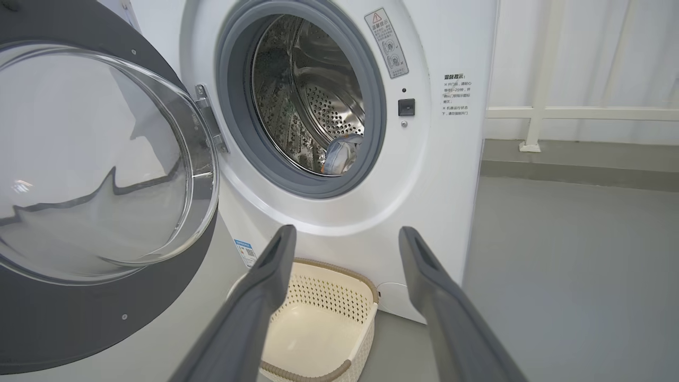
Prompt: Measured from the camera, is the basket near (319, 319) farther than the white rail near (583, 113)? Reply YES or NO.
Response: NO.

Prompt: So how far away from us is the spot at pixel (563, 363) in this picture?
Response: 44.9 centimeters.

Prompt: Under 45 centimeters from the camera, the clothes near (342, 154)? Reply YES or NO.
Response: NO.

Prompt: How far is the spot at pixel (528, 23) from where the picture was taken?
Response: 86.1 centimeters.

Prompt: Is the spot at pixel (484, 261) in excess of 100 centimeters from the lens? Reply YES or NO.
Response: NO.

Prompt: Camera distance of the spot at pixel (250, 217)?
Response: 62.4 centimeters.

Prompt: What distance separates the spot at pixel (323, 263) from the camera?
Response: 57.6 centimeters.

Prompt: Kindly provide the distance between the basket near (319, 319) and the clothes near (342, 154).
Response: 39.1 centimeters.

